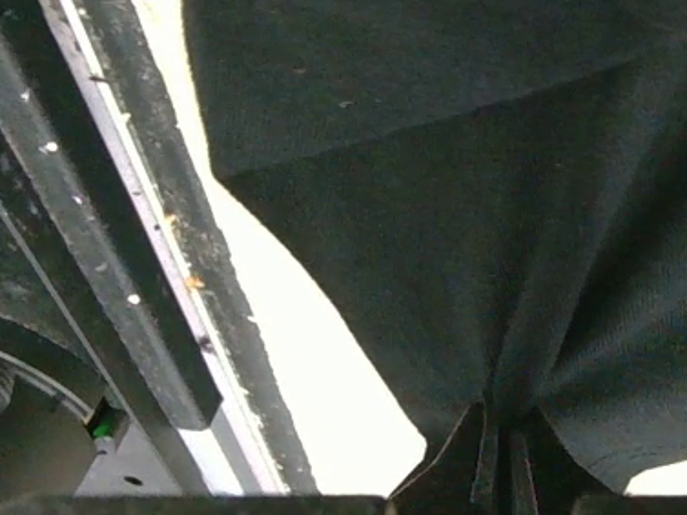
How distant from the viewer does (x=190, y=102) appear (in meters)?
0.154

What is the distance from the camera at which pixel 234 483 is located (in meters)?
0.280

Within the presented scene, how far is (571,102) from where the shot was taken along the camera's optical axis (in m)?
0.124

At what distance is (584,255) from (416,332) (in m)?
0.042

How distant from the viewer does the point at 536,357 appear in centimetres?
15.3

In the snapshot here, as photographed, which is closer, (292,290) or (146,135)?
(146,135)

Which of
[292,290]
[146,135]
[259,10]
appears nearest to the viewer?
[259,10]

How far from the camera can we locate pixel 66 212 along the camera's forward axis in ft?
0.595

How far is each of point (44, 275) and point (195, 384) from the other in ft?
0.170

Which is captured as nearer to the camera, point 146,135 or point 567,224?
point 567,224

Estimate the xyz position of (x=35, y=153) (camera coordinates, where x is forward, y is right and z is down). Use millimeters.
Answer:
(171, -59, -21)

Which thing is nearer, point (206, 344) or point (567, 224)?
point (567, 224)

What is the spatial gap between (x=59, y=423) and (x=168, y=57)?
0.368ft

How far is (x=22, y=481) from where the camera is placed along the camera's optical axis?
20.6 centimetres

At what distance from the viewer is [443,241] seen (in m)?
0.151

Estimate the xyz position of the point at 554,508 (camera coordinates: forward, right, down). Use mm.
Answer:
(82, 22, 27)

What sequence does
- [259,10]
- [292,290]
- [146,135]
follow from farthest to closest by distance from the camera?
[292,290] → [146,135] → [259,10]

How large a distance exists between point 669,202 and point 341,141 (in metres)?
0.059

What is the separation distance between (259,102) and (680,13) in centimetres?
7.4

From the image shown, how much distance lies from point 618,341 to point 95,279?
0.120 metres

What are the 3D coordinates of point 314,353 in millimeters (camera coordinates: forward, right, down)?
(207, -6, 24)

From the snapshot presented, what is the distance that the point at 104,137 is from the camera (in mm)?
172

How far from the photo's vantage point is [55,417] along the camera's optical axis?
0.713ft
